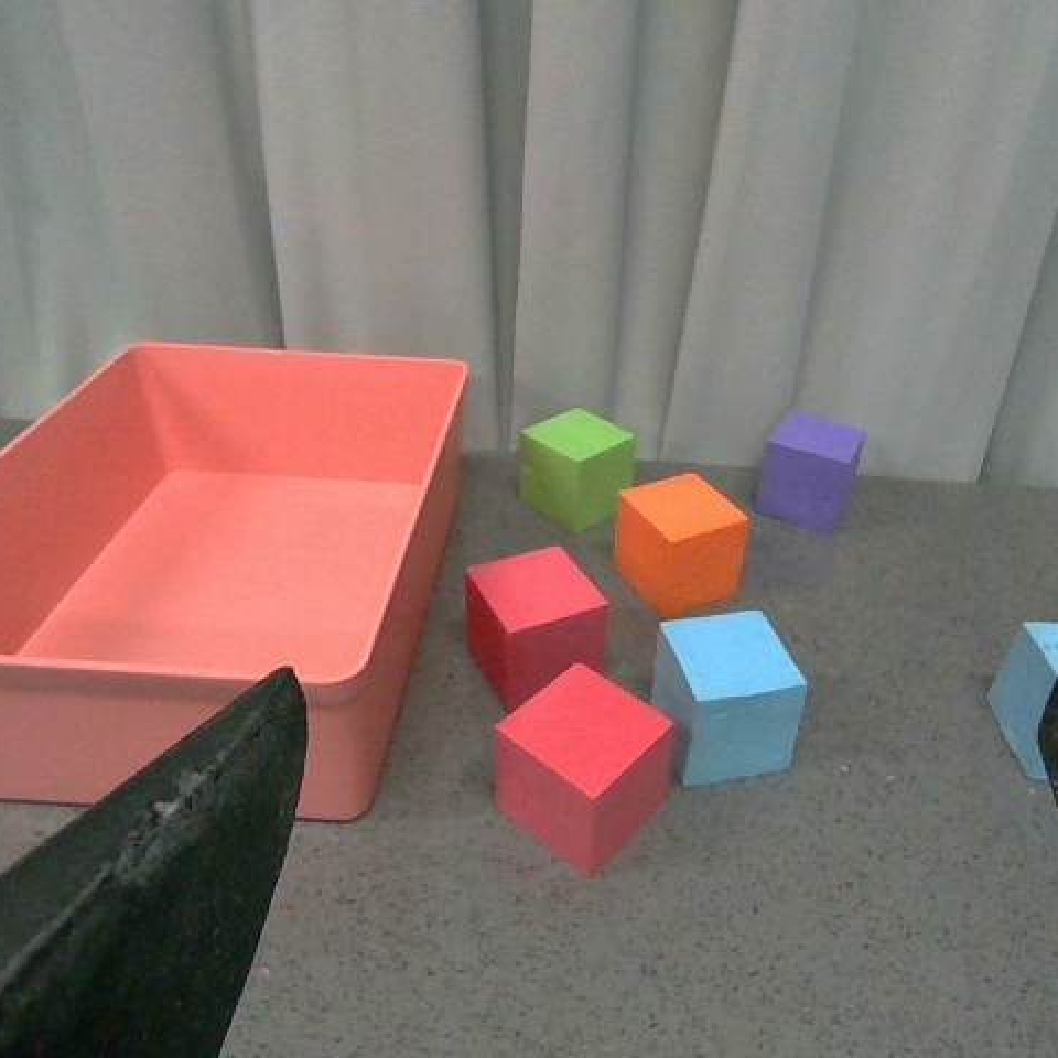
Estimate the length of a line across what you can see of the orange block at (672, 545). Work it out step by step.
Actual size ≈ 8.4 cm
Endpoints: (616, 545), (743, 545)
Size in the image = 743 − 616 = 127 px
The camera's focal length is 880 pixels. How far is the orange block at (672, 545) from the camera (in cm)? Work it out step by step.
Distance from the camera = focal length × actual size ÷ size in the image = 880 × 8.4 ÷ 127 = 58.2 cm
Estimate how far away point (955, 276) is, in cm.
63.4
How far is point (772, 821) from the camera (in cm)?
43.6
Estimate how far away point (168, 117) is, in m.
0.600
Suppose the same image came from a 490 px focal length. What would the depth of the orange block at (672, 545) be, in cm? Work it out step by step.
Distance from the camera = focal length × actual size ÷ size in the image = 490 × 8.4 ÷ 127 = 32.4 cm
